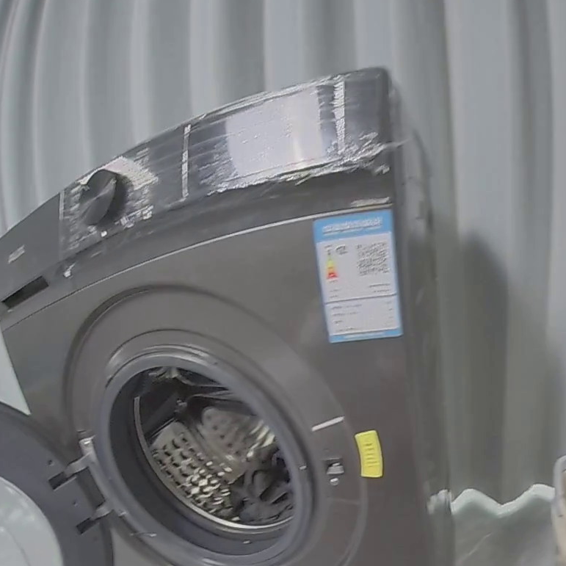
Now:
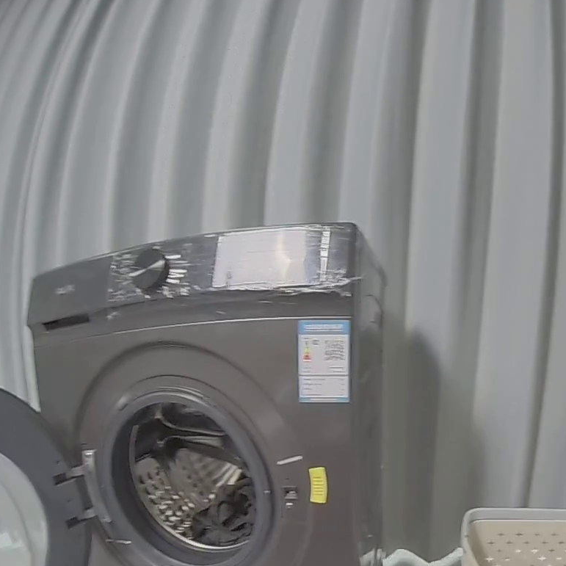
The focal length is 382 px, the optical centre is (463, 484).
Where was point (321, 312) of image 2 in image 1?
[345, 203]
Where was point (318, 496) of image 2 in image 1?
[371, 469]
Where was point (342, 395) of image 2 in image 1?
[390, 326]
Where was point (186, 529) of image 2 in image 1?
[222, 503]
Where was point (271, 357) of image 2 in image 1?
[283, 284]
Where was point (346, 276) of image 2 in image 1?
[379, 142]
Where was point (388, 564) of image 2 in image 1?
[456, 508]
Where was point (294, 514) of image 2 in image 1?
[342, 491]
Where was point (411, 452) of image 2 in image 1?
[476, 381]
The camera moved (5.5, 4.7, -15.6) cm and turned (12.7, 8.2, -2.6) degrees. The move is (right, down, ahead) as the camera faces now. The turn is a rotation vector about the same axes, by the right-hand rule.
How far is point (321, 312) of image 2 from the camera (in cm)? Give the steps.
In image 1: (345, 203)
Lens distortion: too large to triangulate
Depth ≈ 45.5 cm
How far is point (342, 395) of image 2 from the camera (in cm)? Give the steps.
In image 1: (390, 326)
Lens distortion: too large to triangulate
Depth ≈ 49.8 cm
